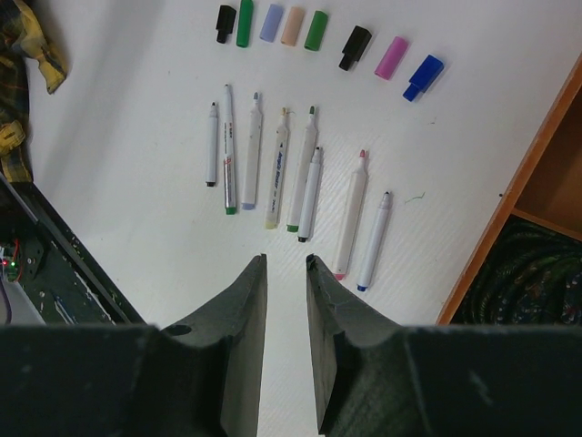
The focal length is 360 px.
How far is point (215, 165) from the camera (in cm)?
36.9
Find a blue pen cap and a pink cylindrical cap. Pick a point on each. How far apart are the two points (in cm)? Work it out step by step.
Blue pen cap: at (429, 70), depth ≈ 25.9 cm
Pink cylindrical cap: at (395, 54), depth ≈ 27.4 cm
Gap in the image plane ≈ 2.8 cm
Depth gap = 27.4 - 25.9 = 1.5 cm
Total distance = sqrt(gap in the image plane^2 + depth gap^2) = sqrt(2.8^2 + 1.5^2) = 3.2 cm
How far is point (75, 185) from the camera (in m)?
0.49
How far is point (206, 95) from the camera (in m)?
0.37
